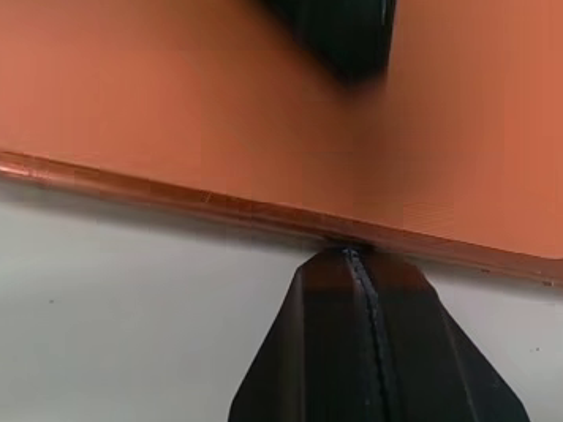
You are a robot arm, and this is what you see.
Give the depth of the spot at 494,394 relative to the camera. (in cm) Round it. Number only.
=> 6
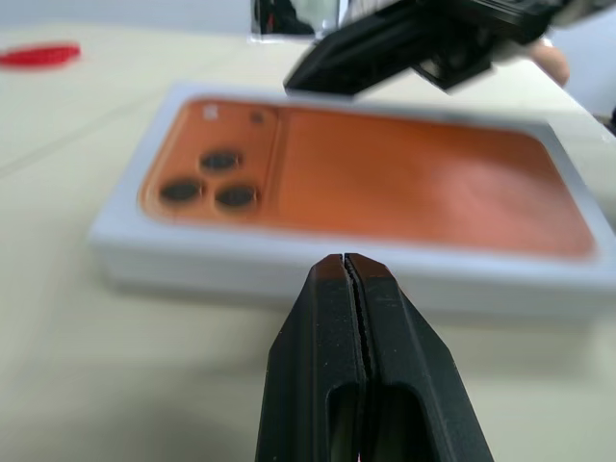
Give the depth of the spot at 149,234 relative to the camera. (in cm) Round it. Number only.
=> 12
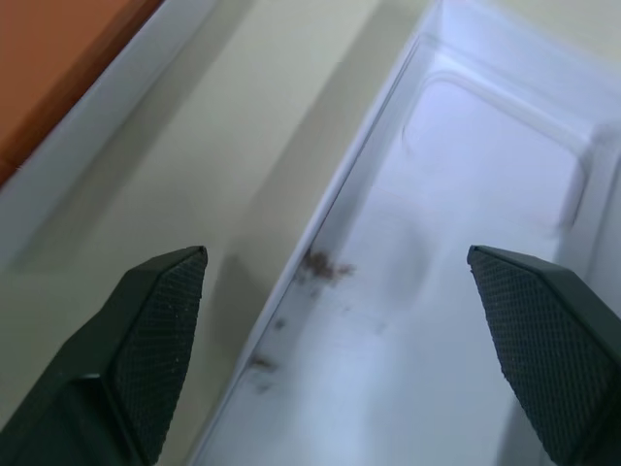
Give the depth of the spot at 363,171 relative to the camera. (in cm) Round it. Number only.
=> 13
